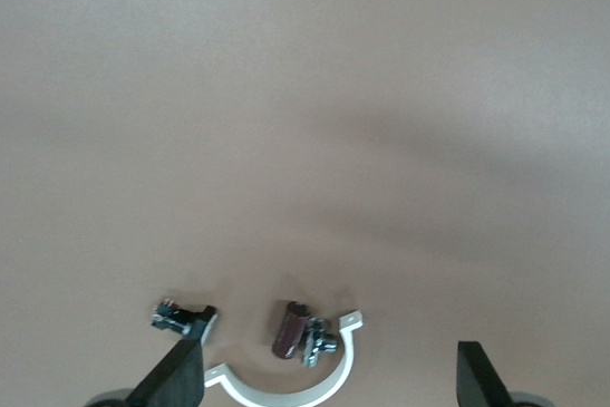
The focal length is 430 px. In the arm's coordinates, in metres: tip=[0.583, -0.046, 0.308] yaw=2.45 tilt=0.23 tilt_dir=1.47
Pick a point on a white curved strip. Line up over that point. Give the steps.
White curved strip: at (268, 403)
Spot straight below the gripper: (308, 180)
Offset right in the picture ≈ -0.064 m
Offset up in the picture ≈ -0.280 m
Picture right, in the arm's axes = (cos(yaw), sin(yaw)) = (cos(2.45), sin(2.45)) = (-0.770, 0.638)
Picture up, in the arm's axes = (-sin(yaw), cos(yaw)) = (-0.638, -0.770)
Move = offset right · picture right + offset up · picture up = -0.064 · (-0.770, 0.638) + (-0.280) · (-0.638, -0.770) = (0.228, 0.175) m
Goal = tip + move = (0.583, -0.046) + (0.228, 0.175) = (0.811, 0.129) m
Distance to move = √(0.228² + 0.175²) = 0.287 m
Lined up to begin with (within 0.02 m)? 0.287 ≥ 0.02, so no
